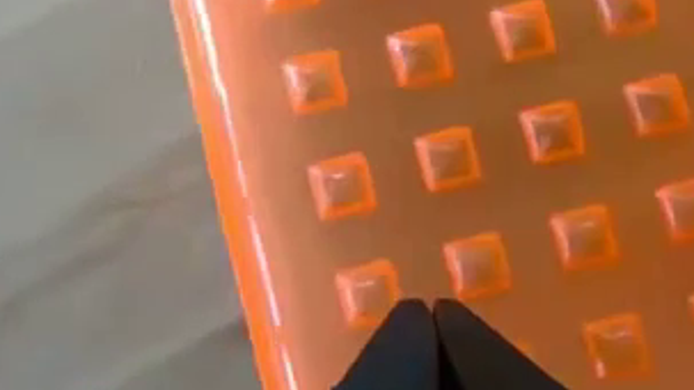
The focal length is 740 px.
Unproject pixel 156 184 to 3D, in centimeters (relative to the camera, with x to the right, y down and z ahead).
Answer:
(-4.4, -0.2, 17.6)

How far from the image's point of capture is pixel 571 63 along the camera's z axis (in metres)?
0.122

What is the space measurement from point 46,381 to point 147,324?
27 millimetres

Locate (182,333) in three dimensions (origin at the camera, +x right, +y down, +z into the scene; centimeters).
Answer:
(-3.8, 3.2, 17.1)

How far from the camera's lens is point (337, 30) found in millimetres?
121

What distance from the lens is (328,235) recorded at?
11.8cm

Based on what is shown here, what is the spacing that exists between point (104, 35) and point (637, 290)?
13.3cm

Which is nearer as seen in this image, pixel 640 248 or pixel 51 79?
pixel 640 248

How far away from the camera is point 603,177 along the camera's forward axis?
12.0cm

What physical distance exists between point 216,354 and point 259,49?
0.261 feet

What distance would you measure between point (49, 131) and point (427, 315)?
0.117 metres

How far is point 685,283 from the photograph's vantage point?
0.119m

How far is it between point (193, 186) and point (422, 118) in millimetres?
74

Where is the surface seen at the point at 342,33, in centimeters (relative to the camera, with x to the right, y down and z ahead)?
(-0.1, -2.6, 12.1)

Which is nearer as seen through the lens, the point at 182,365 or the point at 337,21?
the point at 337,21

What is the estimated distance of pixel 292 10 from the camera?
0.121m

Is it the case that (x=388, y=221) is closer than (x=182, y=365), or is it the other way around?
(x=388, y=221)

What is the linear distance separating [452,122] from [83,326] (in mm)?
103

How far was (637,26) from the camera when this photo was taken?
12.3 cm

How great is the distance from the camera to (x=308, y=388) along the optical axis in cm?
11.6

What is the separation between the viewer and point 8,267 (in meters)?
0.175
